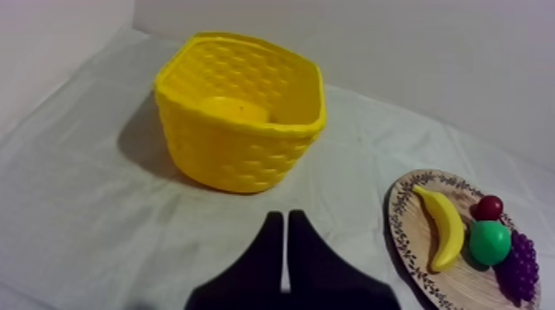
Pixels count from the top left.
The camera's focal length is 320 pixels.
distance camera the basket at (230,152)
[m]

0.321

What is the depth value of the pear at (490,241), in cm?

36.9

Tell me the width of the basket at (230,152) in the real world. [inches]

7.0

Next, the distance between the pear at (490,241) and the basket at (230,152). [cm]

37.4

